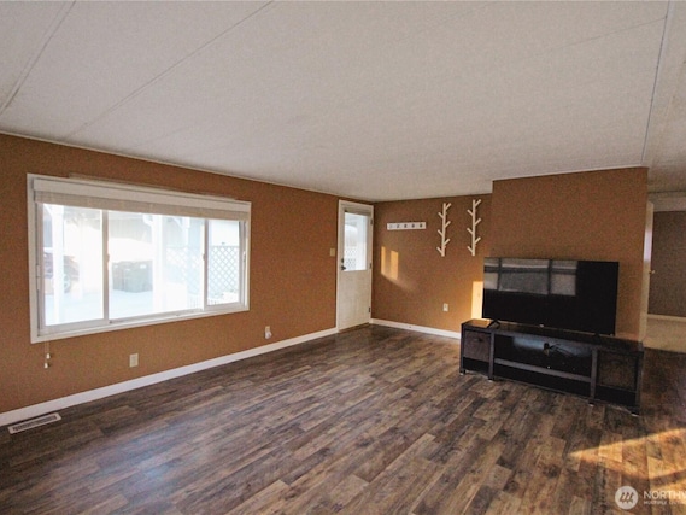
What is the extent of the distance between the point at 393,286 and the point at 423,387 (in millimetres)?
2786

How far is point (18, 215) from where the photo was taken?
2.69m

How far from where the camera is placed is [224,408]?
299 centimetres

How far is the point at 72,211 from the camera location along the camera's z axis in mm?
2993

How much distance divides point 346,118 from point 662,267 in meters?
8.13

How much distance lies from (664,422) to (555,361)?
895 millimetres

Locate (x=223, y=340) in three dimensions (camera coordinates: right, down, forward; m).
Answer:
(-1.43, 1.00, 4.11)

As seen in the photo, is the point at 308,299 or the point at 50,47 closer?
the point at 50,47

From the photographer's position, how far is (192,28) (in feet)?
4.37

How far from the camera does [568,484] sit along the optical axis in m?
2.12

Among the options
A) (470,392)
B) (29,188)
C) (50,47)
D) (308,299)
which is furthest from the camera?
(308,299)

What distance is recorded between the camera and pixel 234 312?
422 centimetres

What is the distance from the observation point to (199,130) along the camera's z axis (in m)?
2.56

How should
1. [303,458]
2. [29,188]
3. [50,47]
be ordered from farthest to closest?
1. [29,188]
2. [303,458]
3. [50,47]

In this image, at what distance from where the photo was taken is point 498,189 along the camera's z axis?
4147mm

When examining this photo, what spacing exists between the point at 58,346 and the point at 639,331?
5429mm

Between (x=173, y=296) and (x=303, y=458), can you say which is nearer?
(x=303, y=458)

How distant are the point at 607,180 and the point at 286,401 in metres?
3.85

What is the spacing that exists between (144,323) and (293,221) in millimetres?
2306

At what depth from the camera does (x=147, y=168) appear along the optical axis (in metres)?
3.43

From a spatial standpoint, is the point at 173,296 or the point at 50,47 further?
the point at 173,296

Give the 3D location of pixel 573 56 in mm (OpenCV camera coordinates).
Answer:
(1002, -877, 1507)

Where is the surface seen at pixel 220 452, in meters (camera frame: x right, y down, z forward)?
(-0.85, 1.35, 2.36)
